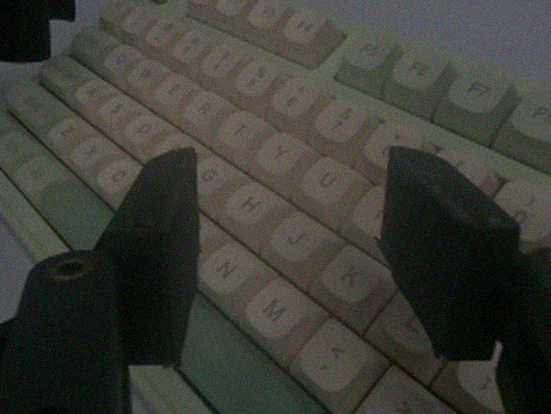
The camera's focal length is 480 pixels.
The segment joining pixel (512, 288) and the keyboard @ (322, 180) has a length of 3 inches.
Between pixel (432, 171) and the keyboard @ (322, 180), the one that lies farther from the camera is the keyboard @ (322, 180).
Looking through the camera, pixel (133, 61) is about 8 inches away.
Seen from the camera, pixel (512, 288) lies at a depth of 3 inches.
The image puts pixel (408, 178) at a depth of 4 inches.
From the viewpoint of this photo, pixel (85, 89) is 8 inches away.
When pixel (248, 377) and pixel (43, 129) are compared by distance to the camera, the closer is pixel (248, 377).
